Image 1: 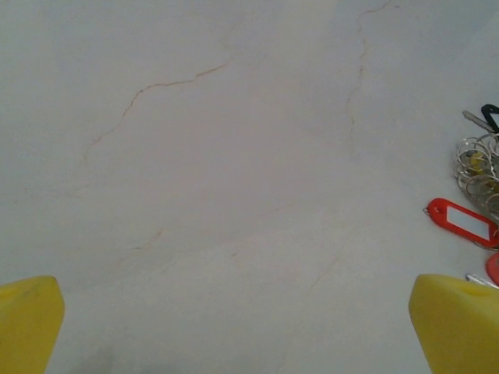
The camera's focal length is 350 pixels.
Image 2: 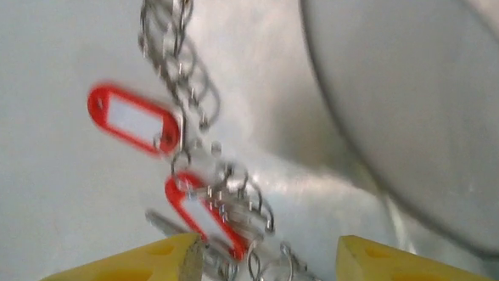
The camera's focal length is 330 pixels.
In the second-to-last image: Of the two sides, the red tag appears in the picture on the right.
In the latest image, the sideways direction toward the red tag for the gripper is left.
